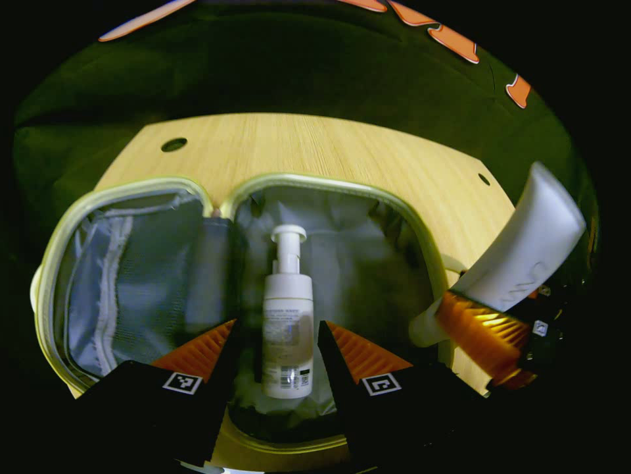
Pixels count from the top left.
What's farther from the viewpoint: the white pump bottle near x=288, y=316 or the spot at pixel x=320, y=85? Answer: the spot at pixel x=320, y=85
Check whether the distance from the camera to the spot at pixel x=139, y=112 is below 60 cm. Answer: yes
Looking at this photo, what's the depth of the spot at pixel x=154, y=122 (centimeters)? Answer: 33.1 cm
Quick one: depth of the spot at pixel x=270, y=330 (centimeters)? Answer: 13.6 cm
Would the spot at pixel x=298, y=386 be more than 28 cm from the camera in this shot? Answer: no
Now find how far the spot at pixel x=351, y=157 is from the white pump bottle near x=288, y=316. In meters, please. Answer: 0.355 m
